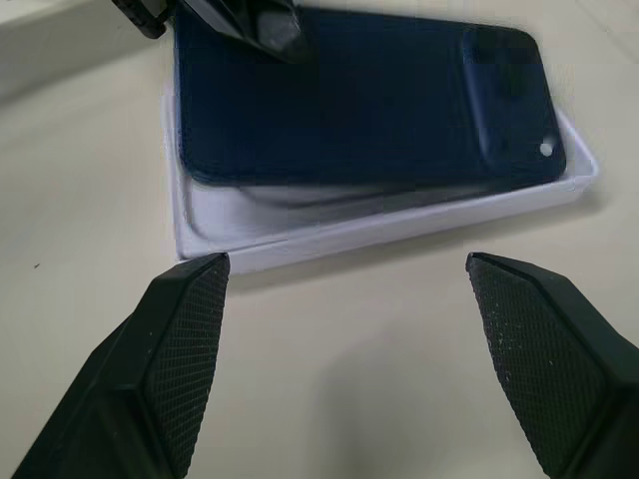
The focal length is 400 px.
**Question:** Work out how far the point at x=345, y=243 is from the white box at x=400, y=226. Answer in centimeters.
**Answer:** around 2.5 cm

**Question:** Which of the white box at x=400, y=226 and the point at x=190, y=110 is the camera farther from?
**Answer:** the white box at x=400, y=226

**Question:** Work out how far the point at x=537, y=186 is from the camera's viewpoint. Answer in centimeters.
**Answer:** around 17.8 cm

**Question:** Let me know whether the point at x=396, y=207 is farther from the camera than 9.1 cm.
**Answer:** yes

**Question:** Would you say the point at x=345, y=243 is behind the point at x=181, y=352, depth-wise, from the camera's view?
**Answer:** yes

